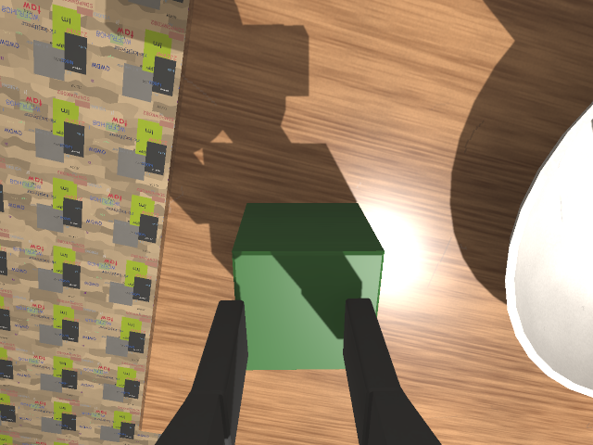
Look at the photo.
Tell me if the point at (309, 422) is farther away than the block at (302, 280). True or false?
Answer:
True.
Between the point at (409, 256) and the block at (302, 280), how far is it?
Answer:
About 6.5 cm.
Estimate how far from the lens the point at (441, 232) is.
Answer:
About 14.6 cm.
What's the depth to the point at (409, 256)?
Answer:
About 15.0 cm.
What's the depth of the point at (70, 282) in this frame?
Answer:
About 91.8 cm.
dist the point at (101, 278) to the point at (587, 260)?
Answer:
About 99.1 cm.
